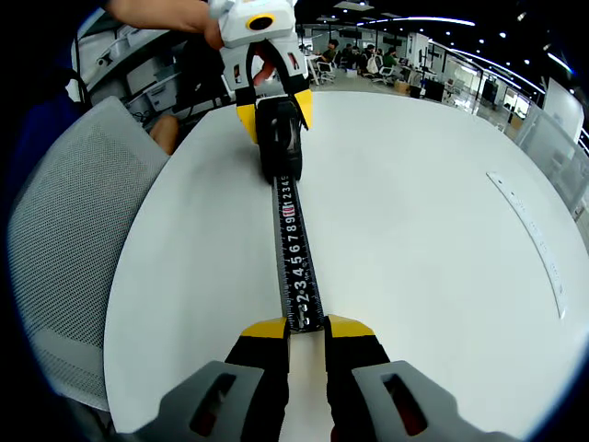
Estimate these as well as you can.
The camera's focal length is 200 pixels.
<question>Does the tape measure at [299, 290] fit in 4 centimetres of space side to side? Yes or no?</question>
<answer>Yes</answer>
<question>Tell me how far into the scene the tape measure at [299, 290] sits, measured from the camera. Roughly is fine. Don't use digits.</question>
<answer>Twelve centimetres</answer>
